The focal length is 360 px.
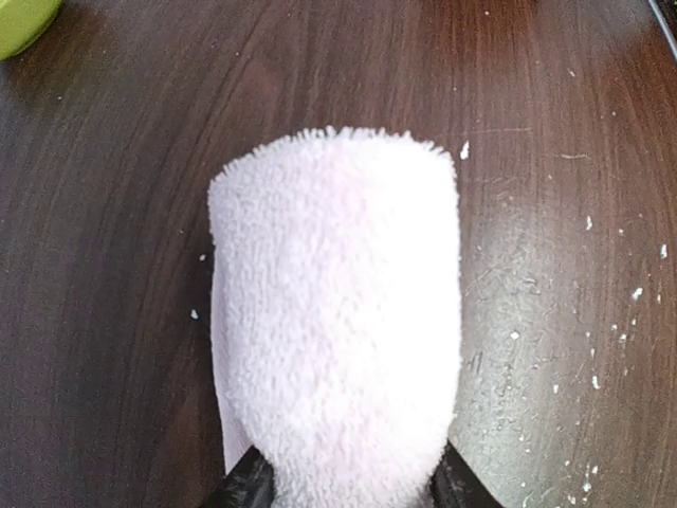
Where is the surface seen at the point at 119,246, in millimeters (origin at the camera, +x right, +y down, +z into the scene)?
(-94, -8, 126)

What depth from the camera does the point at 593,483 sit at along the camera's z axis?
10.9 centimetres

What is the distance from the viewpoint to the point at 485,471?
0.111 m

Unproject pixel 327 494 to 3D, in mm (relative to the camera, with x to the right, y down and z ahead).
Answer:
(-4, 49, 65)

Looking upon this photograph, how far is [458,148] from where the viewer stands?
136 millimetres

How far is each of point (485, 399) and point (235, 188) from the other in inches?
4.25

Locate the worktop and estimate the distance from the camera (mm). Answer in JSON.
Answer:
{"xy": [550, 159], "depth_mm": 137}

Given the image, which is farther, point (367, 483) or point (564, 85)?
point (564, 85)

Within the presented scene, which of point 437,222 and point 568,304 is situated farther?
point 568,304

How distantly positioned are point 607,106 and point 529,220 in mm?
98

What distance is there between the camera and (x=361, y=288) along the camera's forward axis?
0.070 m

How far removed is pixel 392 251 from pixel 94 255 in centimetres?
12.8

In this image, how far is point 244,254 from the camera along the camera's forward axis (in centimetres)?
7.6

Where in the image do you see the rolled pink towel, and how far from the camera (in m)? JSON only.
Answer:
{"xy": [333, 319], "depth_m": 0.069}

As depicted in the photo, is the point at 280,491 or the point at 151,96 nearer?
the point at 280,491

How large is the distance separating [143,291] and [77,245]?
4.4 centimetres

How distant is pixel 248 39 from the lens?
14.7 centimetres

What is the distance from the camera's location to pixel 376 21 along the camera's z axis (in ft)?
0.494

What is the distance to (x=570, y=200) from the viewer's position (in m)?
0.133
